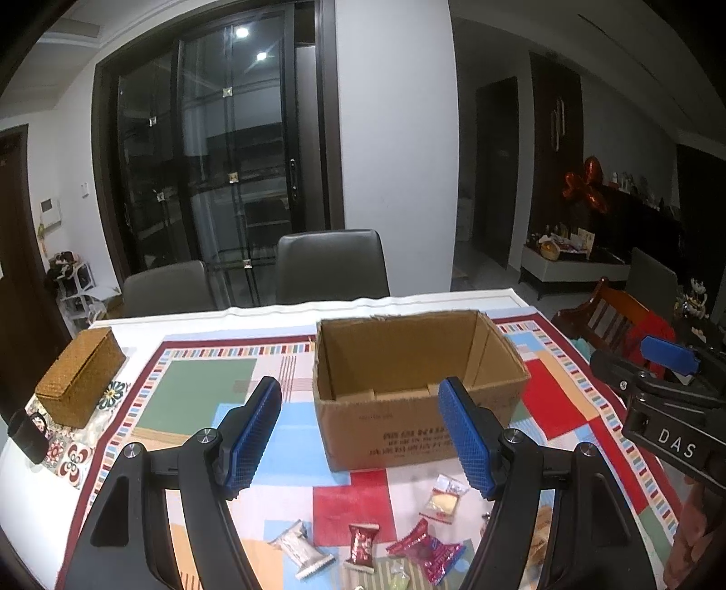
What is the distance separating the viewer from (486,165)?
2774mm

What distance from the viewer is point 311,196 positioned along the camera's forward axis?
1352 mm

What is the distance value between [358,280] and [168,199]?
130.8 cm

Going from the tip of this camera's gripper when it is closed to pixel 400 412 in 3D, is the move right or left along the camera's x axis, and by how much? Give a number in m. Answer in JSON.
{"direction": "right", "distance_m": 0.039}

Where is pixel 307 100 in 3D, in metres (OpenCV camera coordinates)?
(-0.261, -1.038, 1.093)

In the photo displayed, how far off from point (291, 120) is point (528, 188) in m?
2.098

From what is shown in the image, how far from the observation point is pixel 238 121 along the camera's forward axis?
3.649 ft

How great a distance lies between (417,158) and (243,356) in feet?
3.862

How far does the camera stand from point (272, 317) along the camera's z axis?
0.664m

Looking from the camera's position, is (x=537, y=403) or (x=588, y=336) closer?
(x=537, y=403)

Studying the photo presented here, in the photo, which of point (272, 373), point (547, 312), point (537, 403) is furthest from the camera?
point (547, 312)

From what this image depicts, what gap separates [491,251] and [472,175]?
1.051 metres

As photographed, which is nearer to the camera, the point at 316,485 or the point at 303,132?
the point at 316,485

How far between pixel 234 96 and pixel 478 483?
5.427 feet

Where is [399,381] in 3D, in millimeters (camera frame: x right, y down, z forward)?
(62, 114, 427)

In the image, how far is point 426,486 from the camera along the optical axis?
0.970ft

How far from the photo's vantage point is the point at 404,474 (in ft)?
1.025

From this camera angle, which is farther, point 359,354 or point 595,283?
point 595,283

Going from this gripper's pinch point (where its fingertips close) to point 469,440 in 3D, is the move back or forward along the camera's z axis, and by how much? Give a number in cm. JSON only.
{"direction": "back", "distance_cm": 5.2}

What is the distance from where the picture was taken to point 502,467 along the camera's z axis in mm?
63

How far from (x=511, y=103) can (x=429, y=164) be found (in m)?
1.894

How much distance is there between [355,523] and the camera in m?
0.252

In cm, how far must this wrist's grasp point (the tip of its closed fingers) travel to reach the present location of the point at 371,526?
24.4

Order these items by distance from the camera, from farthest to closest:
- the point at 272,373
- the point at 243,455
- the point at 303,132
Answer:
the point at 303,132 > the point at 272,373 > the point at 243,455

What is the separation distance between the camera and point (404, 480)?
30.6 cm

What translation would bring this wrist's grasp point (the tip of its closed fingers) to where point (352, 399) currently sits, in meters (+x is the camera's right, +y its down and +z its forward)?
(-0.011, 0.107, 0.292)

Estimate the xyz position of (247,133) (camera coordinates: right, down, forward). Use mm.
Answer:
(-583, -907, 1153)
